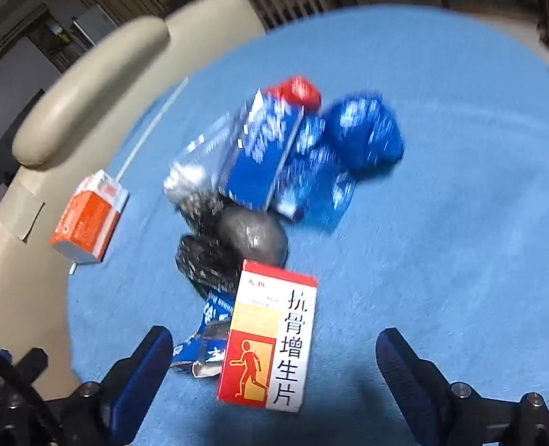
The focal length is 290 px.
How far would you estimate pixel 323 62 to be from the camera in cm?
42.1

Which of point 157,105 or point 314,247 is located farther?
point 157,105

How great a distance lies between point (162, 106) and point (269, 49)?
0.972ft

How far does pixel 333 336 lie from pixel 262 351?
6.3 centimetres

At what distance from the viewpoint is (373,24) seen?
1.479ft

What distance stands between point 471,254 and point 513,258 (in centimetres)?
3.4

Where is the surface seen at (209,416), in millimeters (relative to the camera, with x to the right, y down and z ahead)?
(-50, 148, 185)

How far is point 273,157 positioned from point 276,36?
0.566 meters

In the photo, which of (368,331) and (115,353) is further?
(115,353)

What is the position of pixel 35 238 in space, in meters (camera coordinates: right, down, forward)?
(-0.579, 0.022, 0.530)

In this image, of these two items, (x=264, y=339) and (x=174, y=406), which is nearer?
(x=264, y=339)

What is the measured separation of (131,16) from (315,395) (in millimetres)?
4586

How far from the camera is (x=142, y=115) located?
0.680 metres

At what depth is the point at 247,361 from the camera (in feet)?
0.458

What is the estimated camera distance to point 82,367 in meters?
0.281

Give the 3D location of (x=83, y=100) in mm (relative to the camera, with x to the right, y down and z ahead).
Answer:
(-449, -302, 538)

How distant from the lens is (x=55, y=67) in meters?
2.988

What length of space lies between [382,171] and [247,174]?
0.392 ft

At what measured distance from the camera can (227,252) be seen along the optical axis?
22.1 centimetres

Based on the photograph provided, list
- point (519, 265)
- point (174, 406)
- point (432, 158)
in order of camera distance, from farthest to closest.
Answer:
1. point (432, 158)
2. point (174, 406)
3. point (519, 265)

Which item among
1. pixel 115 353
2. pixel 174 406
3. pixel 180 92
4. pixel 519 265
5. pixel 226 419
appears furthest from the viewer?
pixel 180 92

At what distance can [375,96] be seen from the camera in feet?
0.701

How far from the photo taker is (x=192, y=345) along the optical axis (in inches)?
7.74
